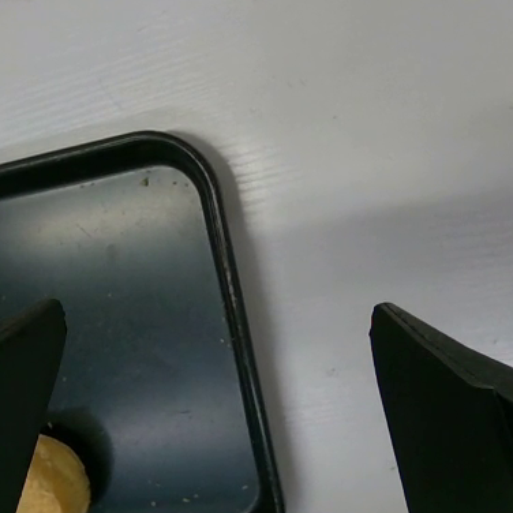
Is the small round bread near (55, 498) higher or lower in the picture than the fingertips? lower
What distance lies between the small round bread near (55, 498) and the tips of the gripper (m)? 0.203 m
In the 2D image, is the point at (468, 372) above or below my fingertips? below
